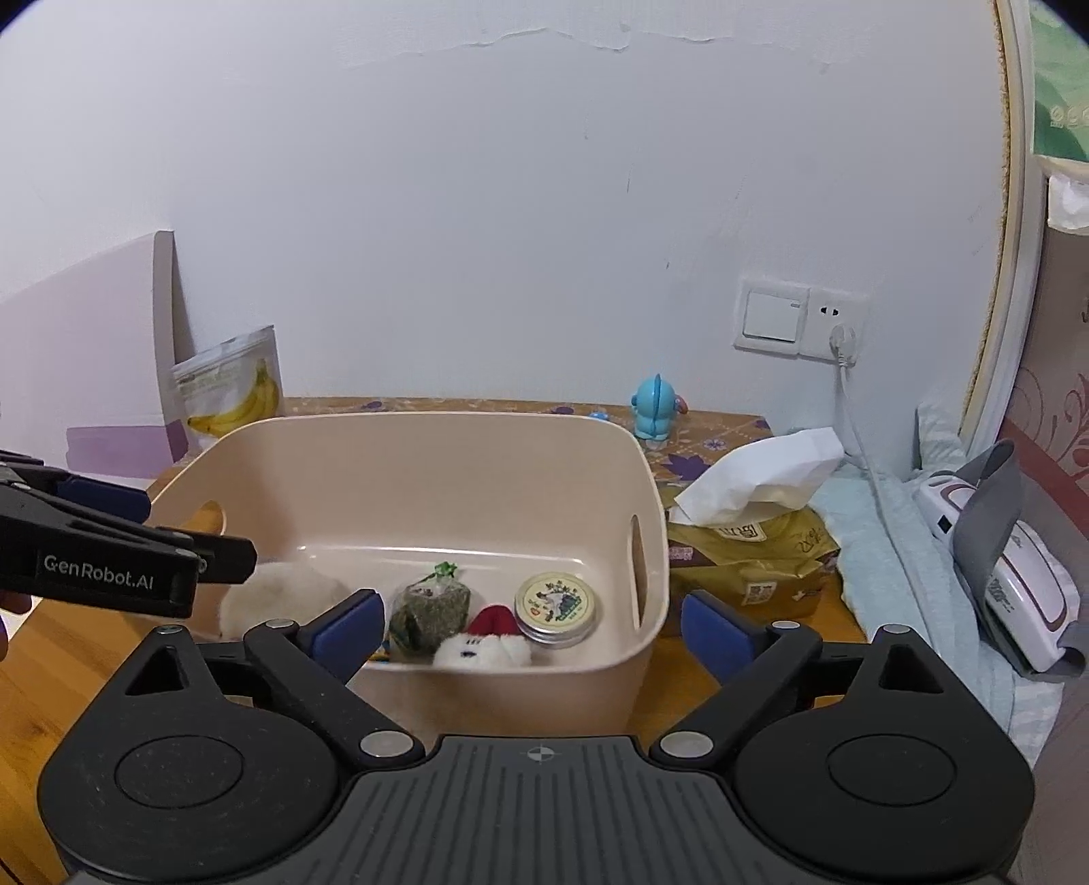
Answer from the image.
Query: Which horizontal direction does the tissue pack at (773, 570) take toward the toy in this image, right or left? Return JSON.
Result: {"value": "left"}
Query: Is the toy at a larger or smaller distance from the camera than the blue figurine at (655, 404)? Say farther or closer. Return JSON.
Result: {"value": "closer"}
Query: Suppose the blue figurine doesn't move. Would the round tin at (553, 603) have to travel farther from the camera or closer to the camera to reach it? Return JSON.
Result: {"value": "farther"}
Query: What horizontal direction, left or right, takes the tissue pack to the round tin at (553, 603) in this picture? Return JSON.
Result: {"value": "left"}
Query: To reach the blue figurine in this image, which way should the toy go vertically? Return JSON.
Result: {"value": "up"}
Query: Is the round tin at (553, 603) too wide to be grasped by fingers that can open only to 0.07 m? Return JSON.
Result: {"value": false}
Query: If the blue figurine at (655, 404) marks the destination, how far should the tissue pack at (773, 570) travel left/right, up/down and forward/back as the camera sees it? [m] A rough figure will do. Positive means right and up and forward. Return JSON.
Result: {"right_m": -0.03, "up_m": 0.14, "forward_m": 0.23}
